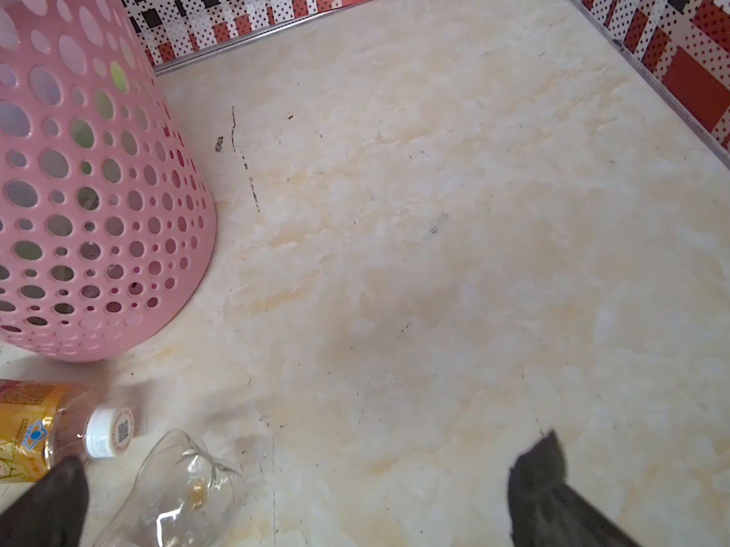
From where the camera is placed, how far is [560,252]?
349mm

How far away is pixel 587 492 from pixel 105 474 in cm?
30.9

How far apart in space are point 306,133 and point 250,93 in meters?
0.099

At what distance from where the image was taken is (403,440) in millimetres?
294

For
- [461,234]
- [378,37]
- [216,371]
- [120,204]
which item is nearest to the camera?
[120,204]

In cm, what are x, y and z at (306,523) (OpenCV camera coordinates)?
(-3.9, 14.3, 27.5)

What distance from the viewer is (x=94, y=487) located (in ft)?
0.954

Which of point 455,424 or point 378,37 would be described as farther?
point 378,37

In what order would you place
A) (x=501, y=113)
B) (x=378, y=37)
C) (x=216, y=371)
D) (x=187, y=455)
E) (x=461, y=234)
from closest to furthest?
(x=187, y=455), (x=216, y=371), (x=461, y=234), (x=501, y=113), (x=378, y=37)

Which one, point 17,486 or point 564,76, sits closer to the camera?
point 17,486

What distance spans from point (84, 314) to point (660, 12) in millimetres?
525

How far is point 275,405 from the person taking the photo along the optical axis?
309 mm

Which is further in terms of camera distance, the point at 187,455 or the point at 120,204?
the point at 187,455

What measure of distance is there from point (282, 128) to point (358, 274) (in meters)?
0.182

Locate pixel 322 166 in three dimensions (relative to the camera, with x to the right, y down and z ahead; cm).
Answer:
(-4.2, -9.6, 40.5)

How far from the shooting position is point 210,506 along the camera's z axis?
10.38 inches

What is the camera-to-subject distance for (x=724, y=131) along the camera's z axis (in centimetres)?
39.0

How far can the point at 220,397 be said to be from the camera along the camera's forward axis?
313 mm

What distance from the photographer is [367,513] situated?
27.6 cm

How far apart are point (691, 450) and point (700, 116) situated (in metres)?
0.266

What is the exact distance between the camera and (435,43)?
18.38 inches

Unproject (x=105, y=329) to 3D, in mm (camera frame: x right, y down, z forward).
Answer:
(-189, 38, 289)

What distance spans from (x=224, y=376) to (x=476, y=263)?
0.681 ft
